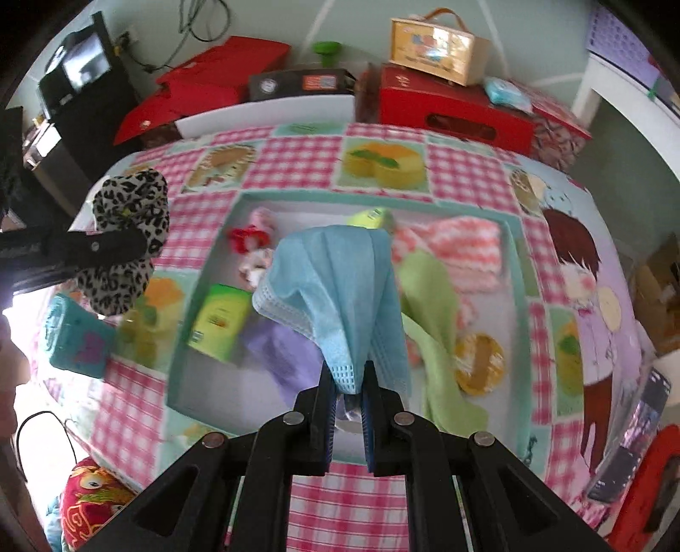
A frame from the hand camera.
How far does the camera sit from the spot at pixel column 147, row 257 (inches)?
5.1 in
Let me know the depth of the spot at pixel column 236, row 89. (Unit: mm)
348 mm
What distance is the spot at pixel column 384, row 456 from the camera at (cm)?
6.5 cm
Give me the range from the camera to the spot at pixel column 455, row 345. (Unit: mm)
189 mm
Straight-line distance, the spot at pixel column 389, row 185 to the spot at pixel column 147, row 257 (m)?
0.265 m
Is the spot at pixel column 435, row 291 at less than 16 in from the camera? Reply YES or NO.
YES
